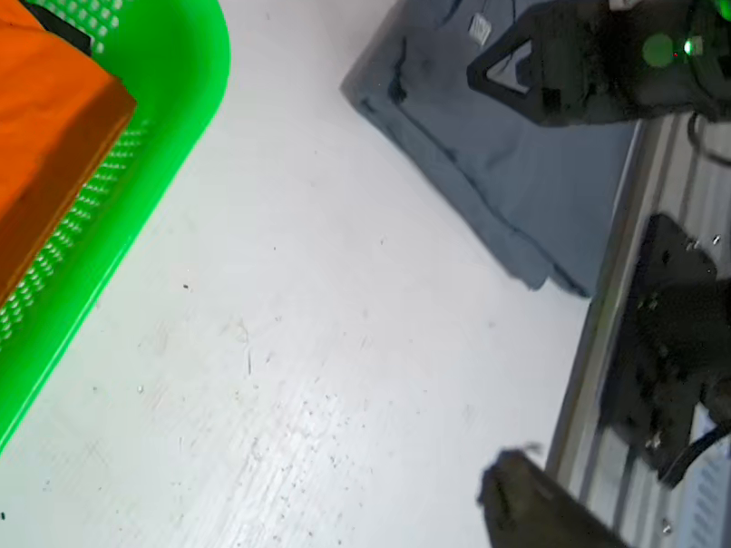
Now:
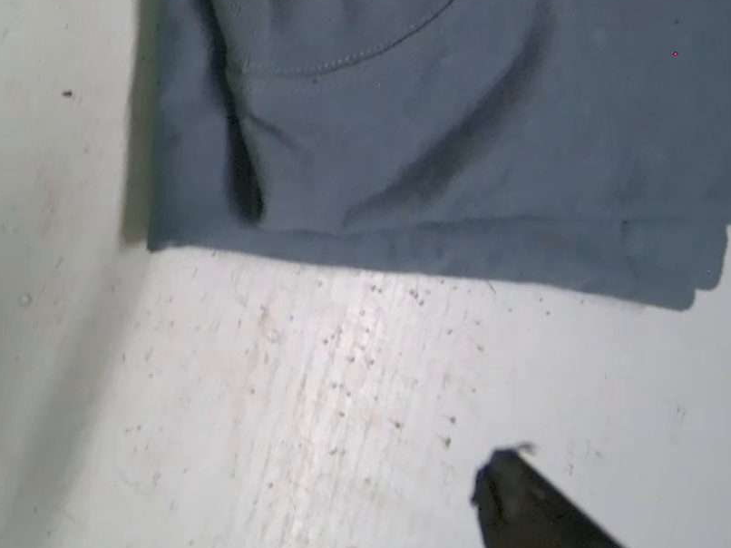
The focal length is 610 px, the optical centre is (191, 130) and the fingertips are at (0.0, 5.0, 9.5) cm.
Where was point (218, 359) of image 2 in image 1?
[226, 460]
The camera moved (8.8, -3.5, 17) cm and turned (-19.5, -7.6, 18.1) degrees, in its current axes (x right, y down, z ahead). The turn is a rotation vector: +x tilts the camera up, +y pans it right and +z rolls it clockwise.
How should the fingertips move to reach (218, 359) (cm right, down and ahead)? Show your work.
Match in image 1: (226, 460)
Lens distortion: small, but non-square pixels can throw off triangulation
Depth by eye ~ 18.0 cm
Right of the camera ~ 0.8 cm
Down from the camera ~ 6.3 cm
From the fingertips = (right, down, depth) - fingertips = (0.8, 6.3, 18.0) - (0.0, 5.0, 9.5) = (0.8, 1.3, 8.5) cm
Would the fingertips close on that exact spot? no
